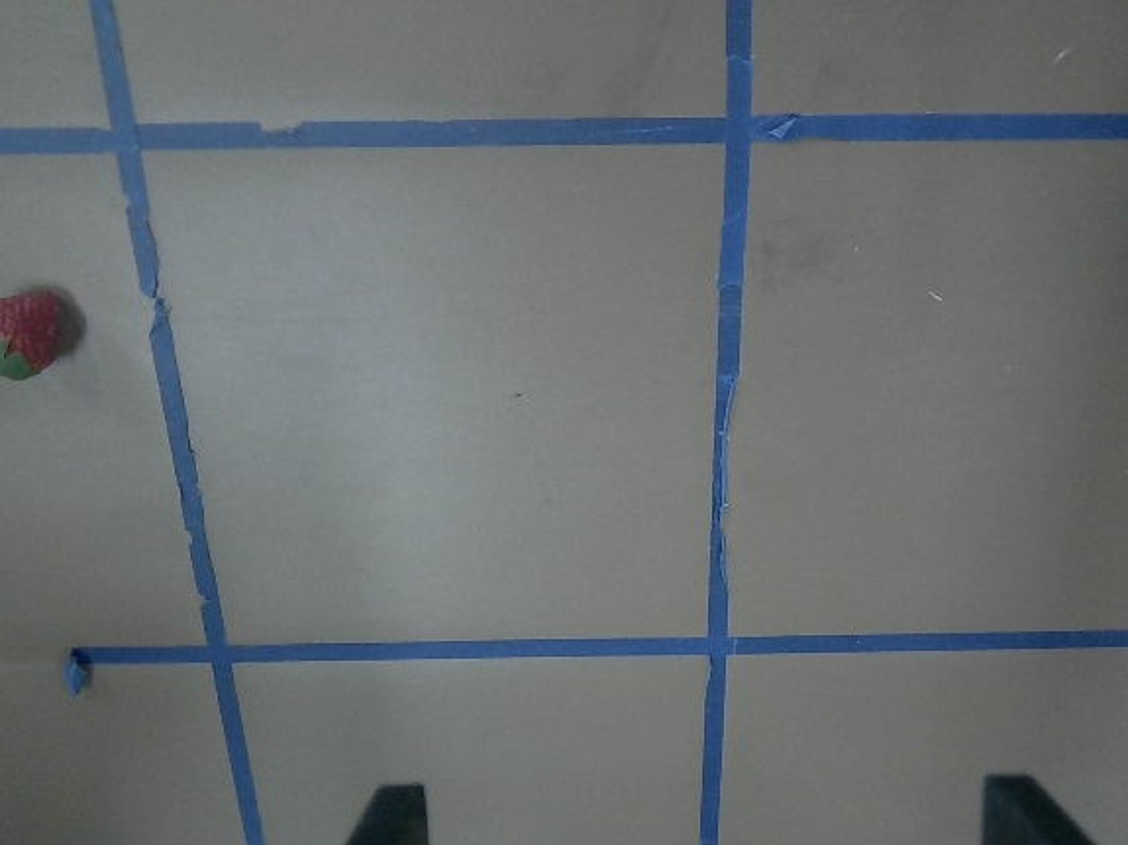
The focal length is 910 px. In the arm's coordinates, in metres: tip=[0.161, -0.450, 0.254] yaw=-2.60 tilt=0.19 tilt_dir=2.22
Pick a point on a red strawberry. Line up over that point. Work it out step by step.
Red strawberry: pixel (28, 314)
Spot straight below the gripper: (648, 433)
Offset right in the picture ~ -0.250 m
Offset up in the picture ~ 0.063 m
Picture right, in the arm's axes = (cos(yaw), sin(yaw)) = (cos(-2.60), sin(-2.60)) = (-0.857, -0.516)
Picture up, in the arm's axes = (-sin(yaw), cos(yaw)) = (0.516, -0.857)
Move = offset right * picture right + offset up * picture up = -0.250 * (-0.857, -0.516) + 0.063 * (0.516, -0.857) = (0.247, 0.075) m
Goal = tip + move = (0.161, -0.450) + (0.247, 0.075) = (0.408, -0.375) m
Distance to move = sqrt(0.247**2 + 0.075**2) = 0.258 m
Lined up before moving (within 0.02 m)? 0.258 >= 0.02, so no
